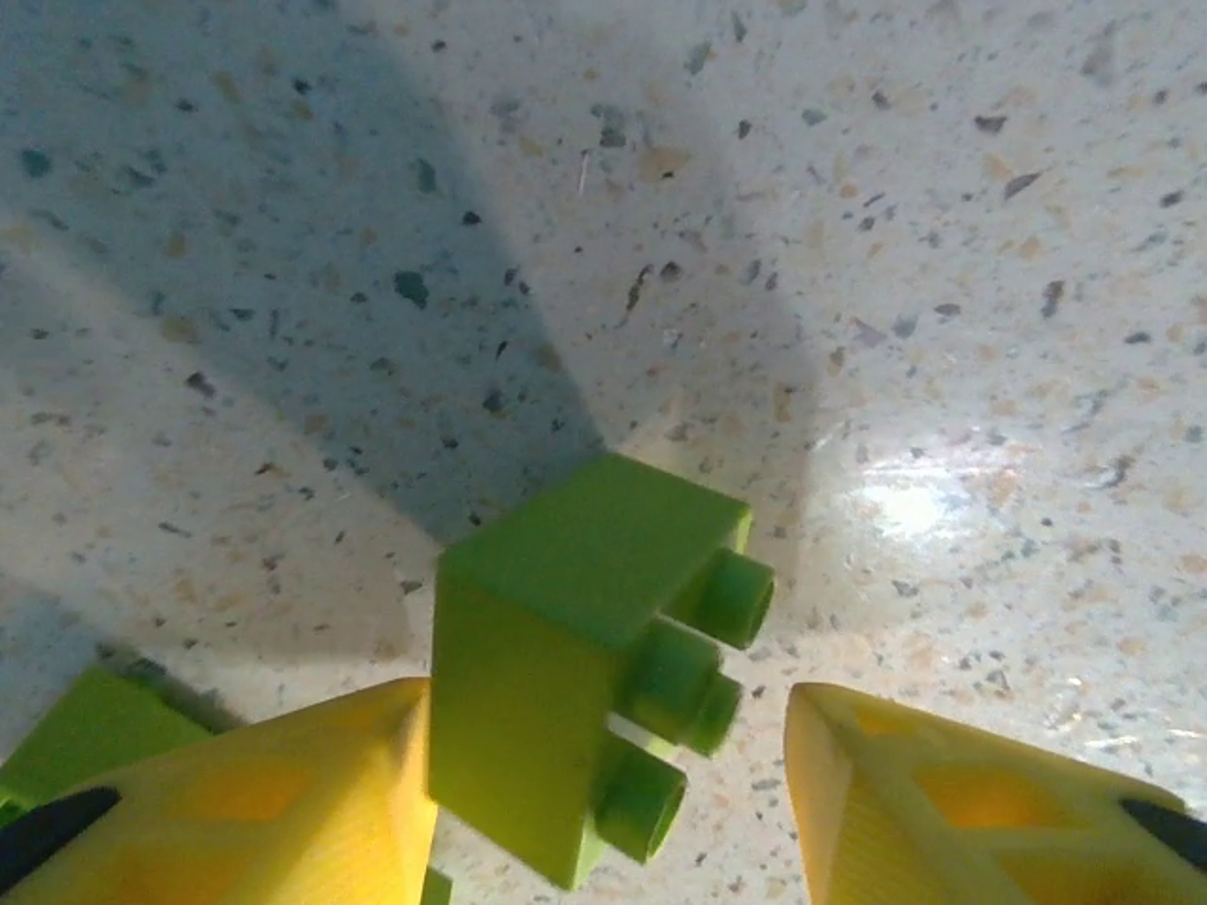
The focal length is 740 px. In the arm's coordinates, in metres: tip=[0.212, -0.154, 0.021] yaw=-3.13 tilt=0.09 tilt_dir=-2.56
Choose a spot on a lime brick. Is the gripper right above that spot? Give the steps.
Lime brick: at (566, 660)
Spot straight below the gripper: (613, 721)
Gap right in the image ≈ -0.005 m
Gap up in the image ≈ 0.023 m
Image right, in the arm's axes = (cos(yaw), sin(yaw)) = (cos(-3.13), sin(-3.13)) = (-1.000, -0.012)
Image up, in the arm's axes = (-sin(yaw), cos(yaw)) = (0.012, -1.000)
Move = gap right · image right + gap up · image up = -0.005 · (-1.000, -0.012) + 0.023 · (0.012, -1.000) = (0.005, -0.023) m
Target = tip + move = (0.212, -0.154) + (0.005, -0.023) = (0.217, -0.177) m
Distance to move = √(0.005² + (-0.023)²) = 0.024 m
Lined up (within 0.02 m)? 0.024 ≥ 0.02, so no
